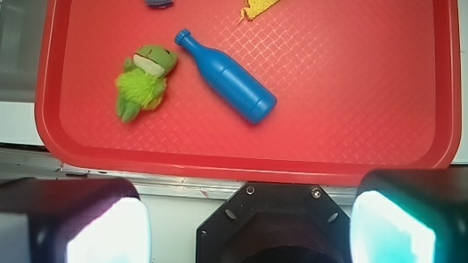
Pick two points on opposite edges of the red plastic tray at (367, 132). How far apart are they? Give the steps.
Actual size ≈ 42.7 cm
Edges: (46, 19), (458, 41)
Size in pixels = √((458 - 46)² + (41 - 19)²) = 413 px
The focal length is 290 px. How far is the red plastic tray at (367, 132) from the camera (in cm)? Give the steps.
Depth = focal length · actual size / size in pixels = 290 · 42.7 / 413 = 30.0 cm
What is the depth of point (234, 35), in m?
0.305
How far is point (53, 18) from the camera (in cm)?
29.6
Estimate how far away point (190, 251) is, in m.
0.295
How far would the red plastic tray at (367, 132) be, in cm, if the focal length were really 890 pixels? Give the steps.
Depth = focal length · actual size / size in pixels = 890 · 42.7 / 413 = 92.0 cm
